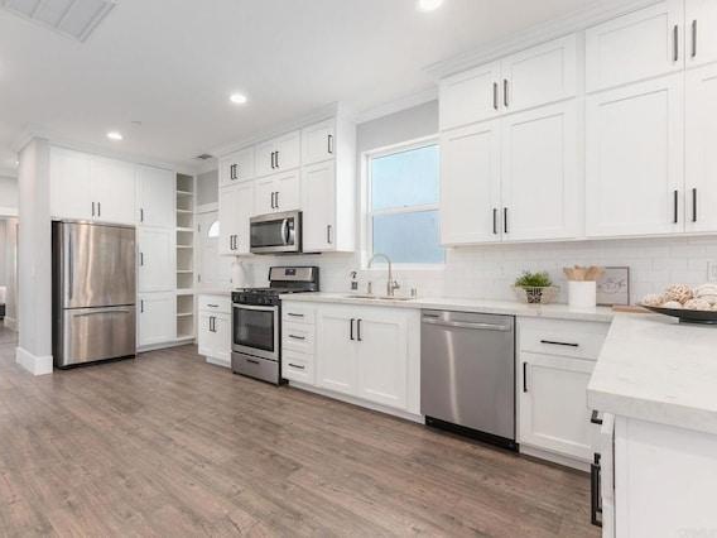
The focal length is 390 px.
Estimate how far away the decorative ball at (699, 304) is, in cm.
152.9
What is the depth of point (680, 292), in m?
1.685
